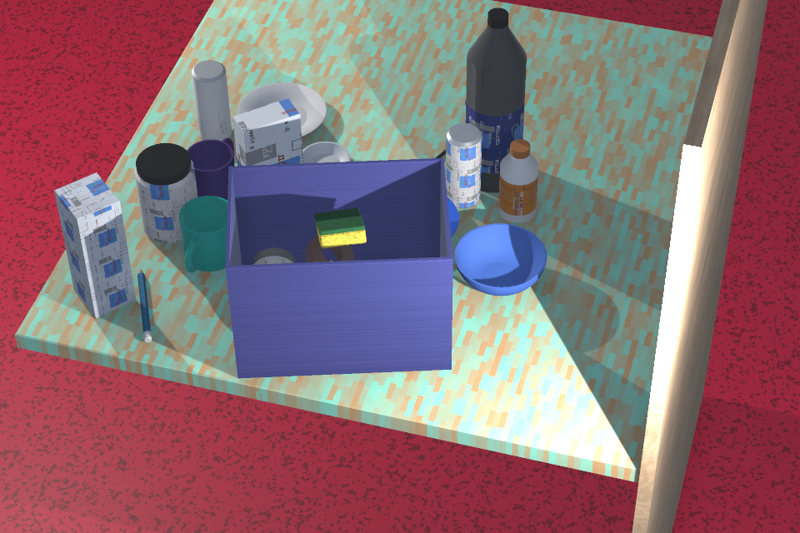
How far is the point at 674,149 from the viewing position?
9.455ft

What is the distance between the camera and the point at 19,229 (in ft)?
13.433

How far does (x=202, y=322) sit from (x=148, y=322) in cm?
7.6

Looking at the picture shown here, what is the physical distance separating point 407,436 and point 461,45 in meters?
0.928

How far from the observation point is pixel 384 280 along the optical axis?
2.427 m

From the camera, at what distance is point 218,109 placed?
285.2 centimetres

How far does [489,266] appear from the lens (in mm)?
2698

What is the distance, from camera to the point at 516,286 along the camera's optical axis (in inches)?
102.76

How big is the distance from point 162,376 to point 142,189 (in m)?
0.286

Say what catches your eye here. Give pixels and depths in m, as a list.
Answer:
- bowl (500,259): 2.707 m
- pencil (144,306): 2.639 m

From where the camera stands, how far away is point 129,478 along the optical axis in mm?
3592

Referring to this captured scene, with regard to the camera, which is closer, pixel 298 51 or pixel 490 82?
pixel 490 82

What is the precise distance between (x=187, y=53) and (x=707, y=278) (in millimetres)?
947

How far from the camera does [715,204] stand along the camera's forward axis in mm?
2601

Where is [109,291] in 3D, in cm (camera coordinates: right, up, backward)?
(-41.7, -3.5, -261.8)

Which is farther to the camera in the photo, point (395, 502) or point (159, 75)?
point (159, 75)

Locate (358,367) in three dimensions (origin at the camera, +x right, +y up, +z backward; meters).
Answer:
(-0.058, -0.142, -2.548)
